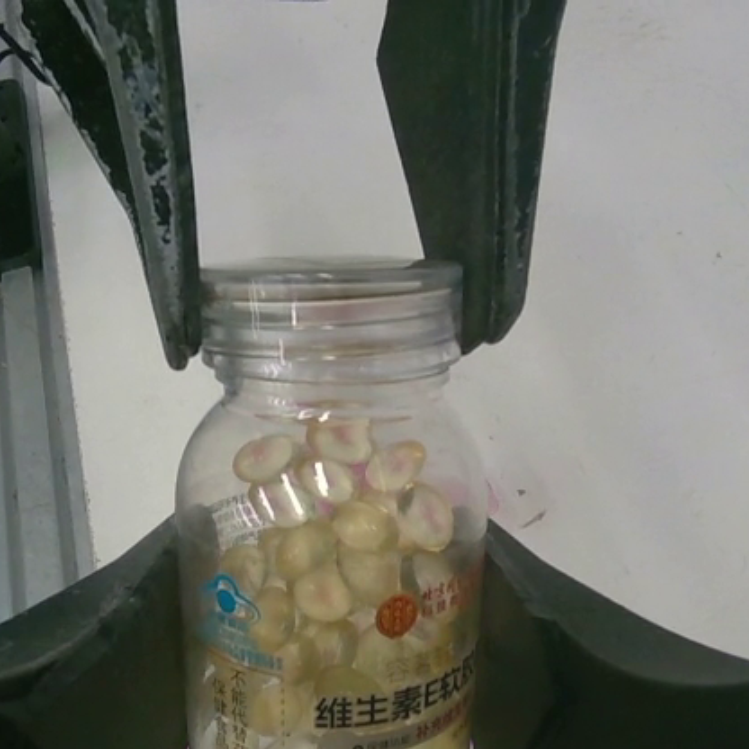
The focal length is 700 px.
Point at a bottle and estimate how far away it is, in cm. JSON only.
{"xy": [330, 485], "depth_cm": 9.3}
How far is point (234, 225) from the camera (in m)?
0.480
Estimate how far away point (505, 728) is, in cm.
10.2
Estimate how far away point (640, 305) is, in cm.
42.3
